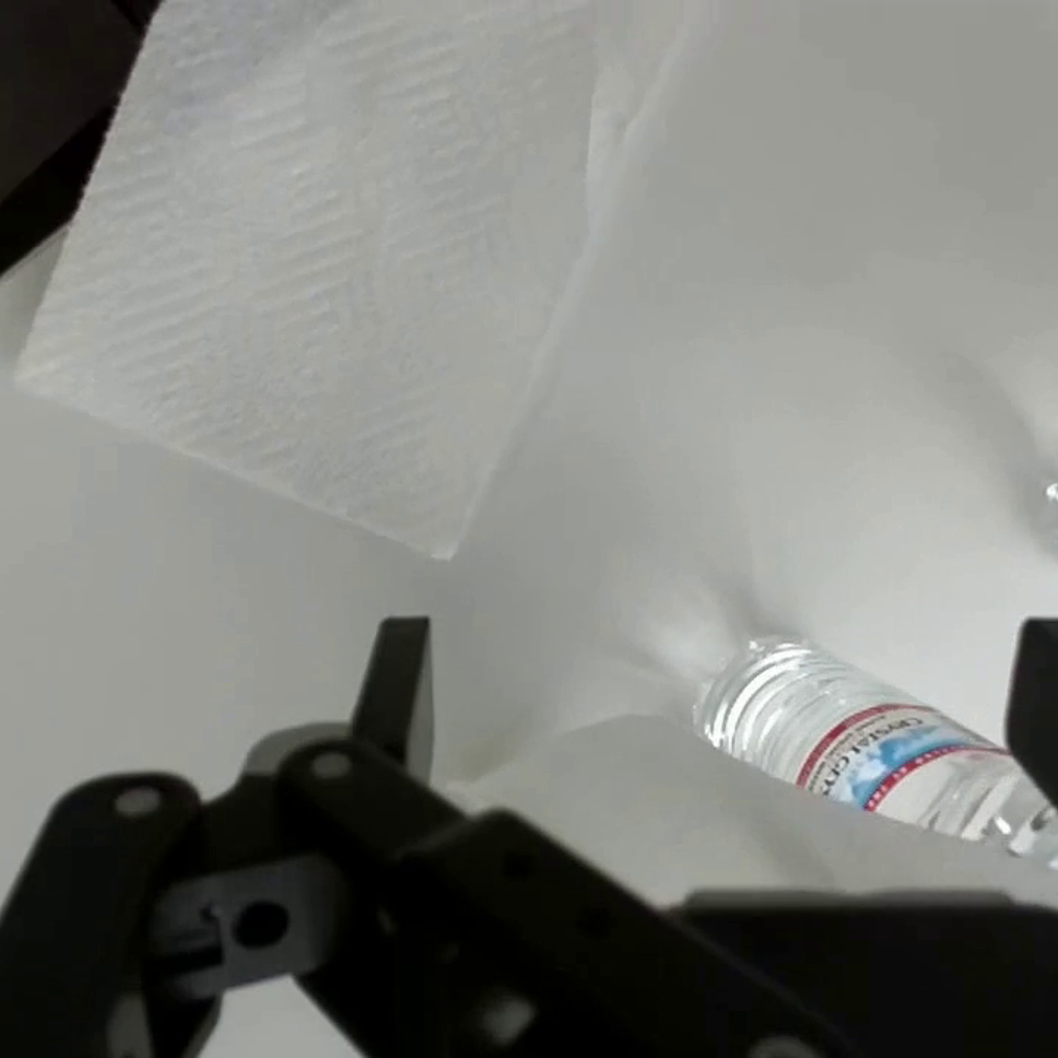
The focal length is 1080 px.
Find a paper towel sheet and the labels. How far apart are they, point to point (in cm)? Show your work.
Paper towel sheet: at (325, 278), depth ~ 35.8 cm
Labels: at (885, 751), depth ~ 31.8 cm
Difference in the image plane ~ 22.8 cm
Depth difference = 35.8 - 31.8 = 4.0 cm
Total distance = sqrt(difference in the image plane**2 + depth difference**2) = sqrt(22.8**2 + 4.0**2) = 23.1 cm
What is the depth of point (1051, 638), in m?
0.150
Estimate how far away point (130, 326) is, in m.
0.349
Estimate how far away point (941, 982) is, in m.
0.087
